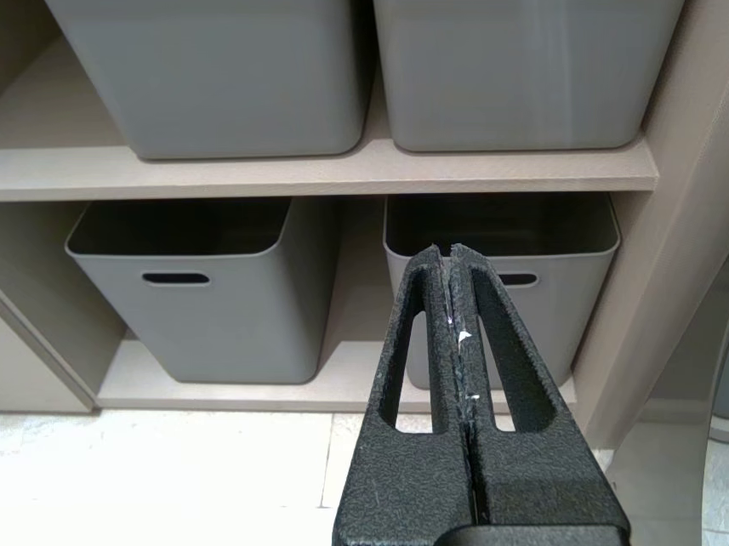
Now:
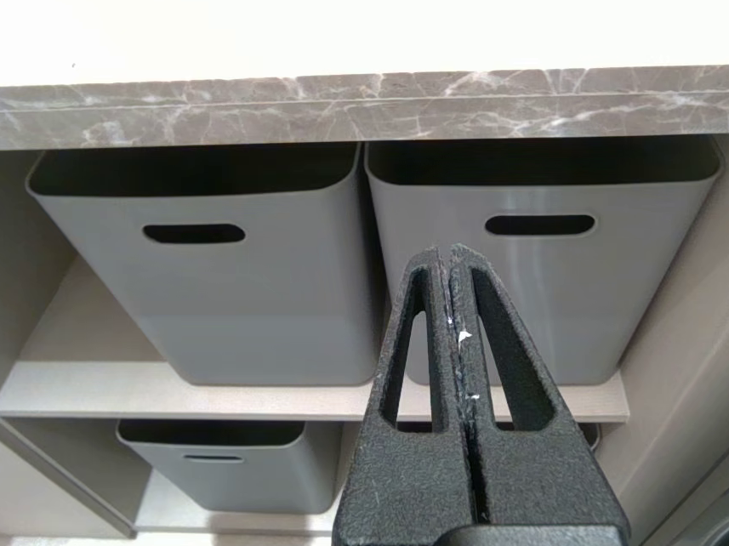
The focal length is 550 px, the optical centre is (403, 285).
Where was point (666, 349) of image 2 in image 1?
[710, 42]
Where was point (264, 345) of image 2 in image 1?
[225, 81]
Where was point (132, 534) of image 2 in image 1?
[95, 410]
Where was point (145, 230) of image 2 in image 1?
out of view
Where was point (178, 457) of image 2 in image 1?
[135, 279]
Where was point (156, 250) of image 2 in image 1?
out of view
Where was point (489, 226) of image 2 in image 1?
out of view
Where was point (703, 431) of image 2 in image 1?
out of view
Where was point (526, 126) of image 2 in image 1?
out of view
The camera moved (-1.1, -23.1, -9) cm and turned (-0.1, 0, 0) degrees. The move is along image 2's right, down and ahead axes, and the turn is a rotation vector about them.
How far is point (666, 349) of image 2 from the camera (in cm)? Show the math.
Same point in image 1: (710, 42)
Lens distortion: small
Corrected for the turn = (710, 42) rotated by (0.1, 0, 0) degrees = (710, 41)
Disparity in y = 41 - 349 = -308 px
Pixels from centre = 41 - 285 = -244 px
Depth = (focal length · move down - pixels from centre · move ahead) / disparity = (550 · (-23.1) - (-244) · (-9)) / (-308) = (-12705 - 2196) / (-308) = -14901 / (-308) = 48.4 cm
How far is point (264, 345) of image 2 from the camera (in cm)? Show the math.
Same point in image 1: (225, 81)
Lens distortion: small
Corrected for the turn = (225, 81) rotated by (0.1, 0, 0) degrees = (225, 80)
Disparity in y = 80 - 345 = -265 px
Pixels from centre = 80 - 285 = -205 px
Depth = (focal length · move down - pixels from centre · move ahead) / disparity = (550 · (-23.1) - (-205) · (-9)) / (-265) = (-12705 - 1845) / (-265) = -14550 / (-265) = 54.9 cm
